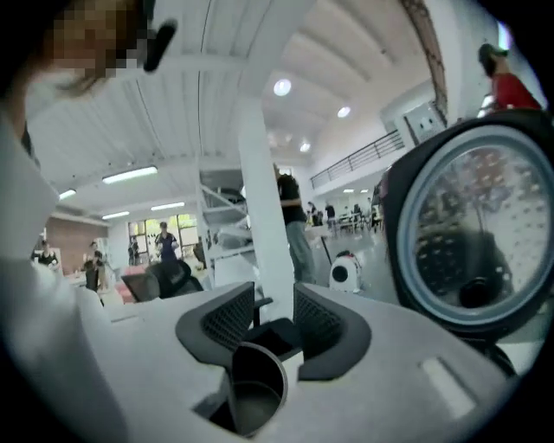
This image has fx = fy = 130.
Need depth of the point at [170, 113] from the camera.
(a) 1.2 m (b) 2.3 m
a
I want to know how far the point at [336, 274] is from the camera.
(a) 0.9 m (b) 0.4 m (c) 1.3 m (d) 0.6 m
c
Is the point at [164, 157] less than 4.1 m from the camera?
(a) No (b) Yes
b
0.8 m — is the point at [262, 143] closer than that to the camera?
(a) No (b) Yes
a
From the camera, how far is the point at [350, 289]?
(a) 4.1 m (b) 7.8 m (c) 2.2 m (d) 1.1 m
d
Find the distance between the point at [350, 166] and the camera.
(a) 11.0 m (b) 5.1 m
b
